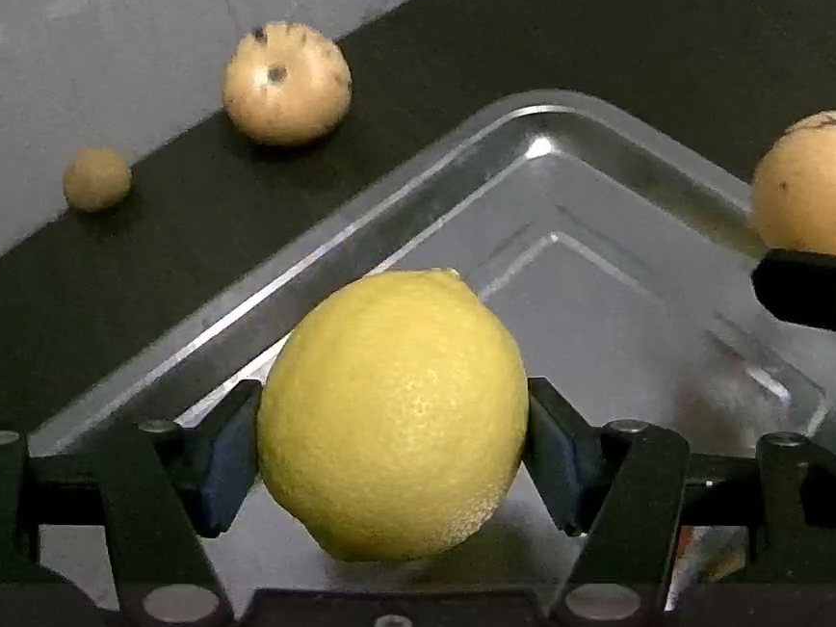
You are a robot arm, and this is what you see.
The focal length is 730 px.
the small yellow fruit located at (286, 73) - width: 0.05 m
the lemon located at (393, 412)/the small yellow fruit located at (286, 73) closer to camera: the lemon
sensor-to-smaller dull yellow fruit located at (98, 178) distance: 0.26 m
